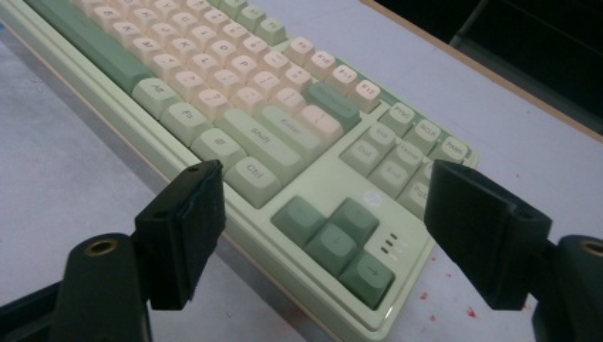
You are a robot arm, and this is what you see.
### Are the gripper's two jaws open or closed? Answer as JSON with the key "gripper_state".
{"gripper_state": "open"}

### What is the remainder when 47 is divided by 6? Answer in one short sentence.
The remainder is 5.

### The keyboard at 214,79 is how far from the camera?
Approximately 178 millimetres.

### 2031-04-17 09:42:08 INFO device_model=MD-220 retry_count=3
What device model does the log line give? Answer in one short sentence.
The device model is MD-220.

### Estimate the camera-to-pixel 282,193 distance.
149 millimetres or so.

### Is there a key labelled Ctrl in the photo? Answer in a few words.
Yes, there is.

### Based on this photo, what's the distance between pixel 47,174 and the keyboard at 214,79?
Looks like 94 millimetres.

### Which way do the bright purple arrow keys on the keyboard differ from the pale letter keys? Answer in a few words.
The arrow keys are dark green, not purple.

